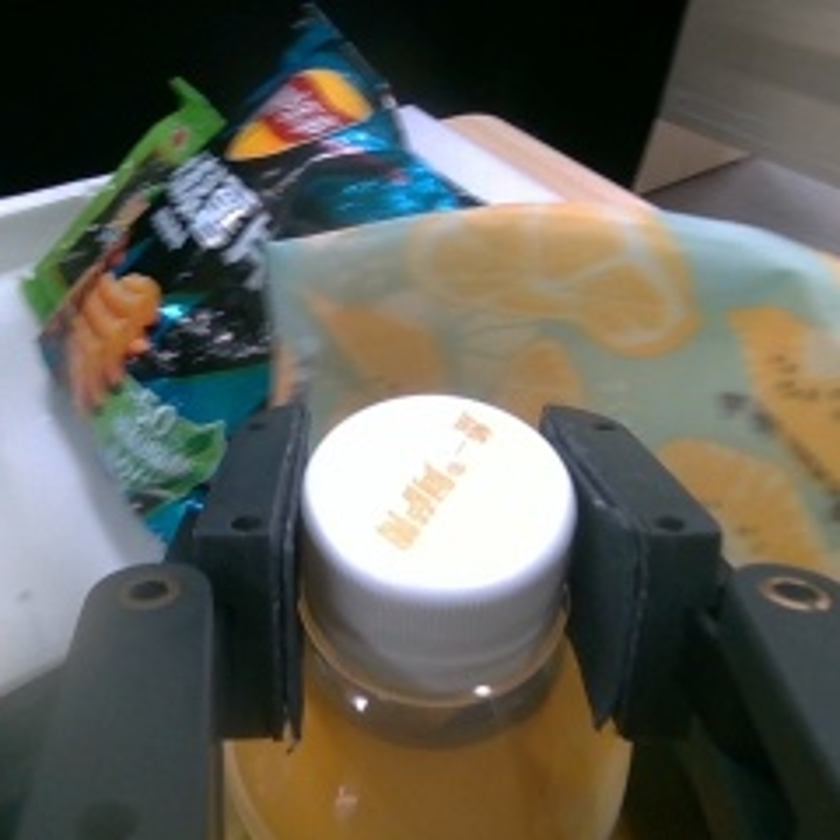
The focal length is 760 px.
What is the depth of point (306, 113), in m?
0.26
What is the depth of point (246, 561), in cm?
7.4
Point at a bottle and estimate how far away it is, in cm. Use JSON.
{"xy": [453, 747], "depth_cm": 9.0}
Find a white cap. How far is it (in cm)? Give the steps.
Pixel: (435, 502)
Opposite edges: (437, 397), (437, 698)
Apparent size = 698 − 397 = 301 px
Real size ≈ 3.5 cm
Depth = focal length × real size ÷ apparent size = 760 × 3.5 ÷ 301 = 8.8 cm
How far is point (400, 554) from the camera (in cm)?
8.0
